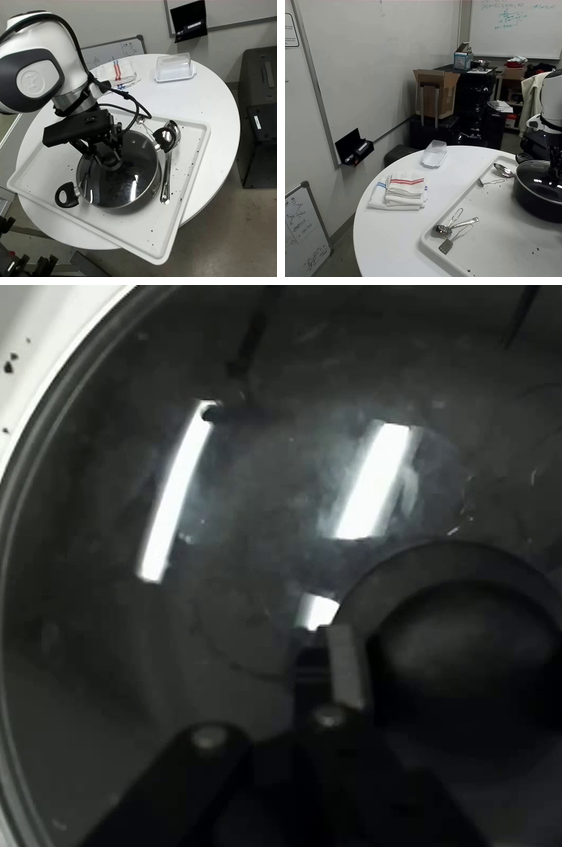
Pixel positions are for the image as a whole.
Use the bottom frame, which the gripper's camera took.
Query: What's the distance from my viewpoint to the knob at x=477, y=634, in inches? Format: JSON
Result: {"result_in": 6.7}
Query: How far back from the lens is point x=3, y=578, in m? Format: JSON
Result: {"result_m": 0.230}
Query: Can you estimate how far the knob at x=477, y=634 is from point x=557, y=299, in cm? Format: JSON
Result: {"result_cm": 12.3}
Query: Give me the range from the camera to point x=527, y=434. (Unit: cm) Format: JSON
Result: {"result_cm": 24.3}
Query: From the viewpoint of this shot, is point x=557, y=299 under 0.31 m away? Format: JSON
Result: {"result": true}
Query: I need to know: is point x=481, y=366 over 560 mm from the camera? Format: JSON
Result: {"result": false}
